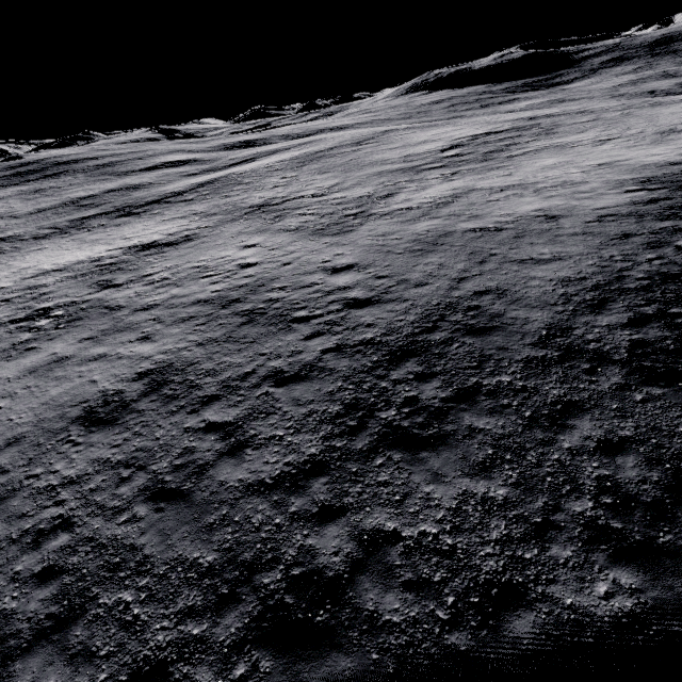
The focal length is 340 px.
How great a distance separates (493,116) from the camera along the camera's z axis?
153 feet

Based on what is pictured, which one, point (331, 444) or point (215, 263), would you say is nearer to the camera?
point (331, 444)

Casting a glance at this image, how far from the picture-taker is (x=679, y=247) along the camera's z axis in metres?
10.8

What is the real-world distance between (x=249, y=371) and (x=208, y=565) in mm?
5317

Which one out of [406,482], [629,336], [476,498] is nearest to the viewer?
[476,498]

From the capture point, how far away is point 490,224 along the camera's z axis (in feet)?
49.2

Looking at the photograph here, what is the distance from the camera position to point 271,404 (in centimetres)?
946

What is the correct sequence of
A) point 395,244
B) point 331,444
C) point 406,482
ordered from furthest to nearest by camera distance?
point 395,244 > point 331,444 > point 406,482

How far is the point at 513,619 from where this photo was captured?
207 inches

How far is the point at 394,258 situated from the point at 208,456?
411 inches

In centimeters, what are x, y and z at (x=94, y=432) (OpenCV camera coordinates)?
(-709, 262, 980)

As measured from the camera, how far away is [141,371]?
11742 mm

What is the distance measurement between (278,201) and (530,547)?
27.2 meters

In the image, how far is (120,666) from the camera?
222 inches

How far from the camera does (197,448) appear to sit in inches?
344

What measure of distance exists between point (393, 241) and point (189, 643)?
14.9 meters

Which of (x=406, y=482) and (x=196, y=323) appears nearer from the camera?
(x=406, y=482)

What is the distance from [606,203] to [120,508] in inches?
785

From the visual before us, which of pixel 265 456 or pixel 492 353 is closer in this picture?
pixel 265 456

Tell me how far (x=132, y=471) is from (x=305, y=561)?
509 cm

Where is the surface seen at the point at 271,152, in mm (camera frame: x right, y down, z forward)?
(-11526, -31060, 56312)

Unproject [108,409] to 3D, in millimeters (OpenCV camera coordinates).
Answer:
(-7116, 2101, 10422)

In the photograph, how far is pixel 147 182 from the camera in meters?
52.4
